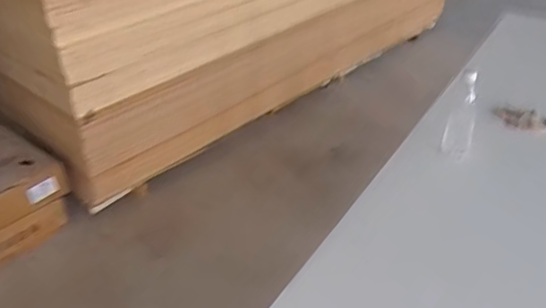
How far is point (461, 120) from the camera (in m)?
1.200
